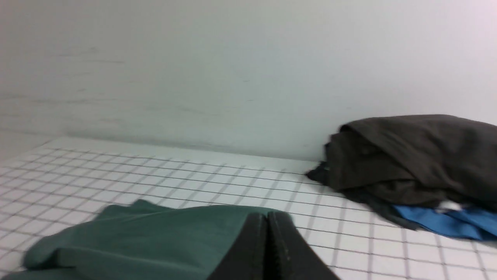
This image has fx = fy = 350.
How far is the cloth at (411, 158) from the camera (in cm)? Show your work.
True span: about 16.5 cm
Edges: (410, 205), (413, 115)
Apparent span = sqrt((413 - 410)^2 + (205 - 115)^2) = 90 px
Distance from the camera = focal length * true span / apparent span = 350 * 16.5 / 90 = 64.2 cm
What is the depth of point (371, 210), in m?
0.619
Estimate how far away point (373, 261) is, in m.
0.492
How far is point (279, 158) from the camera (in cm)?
83.5
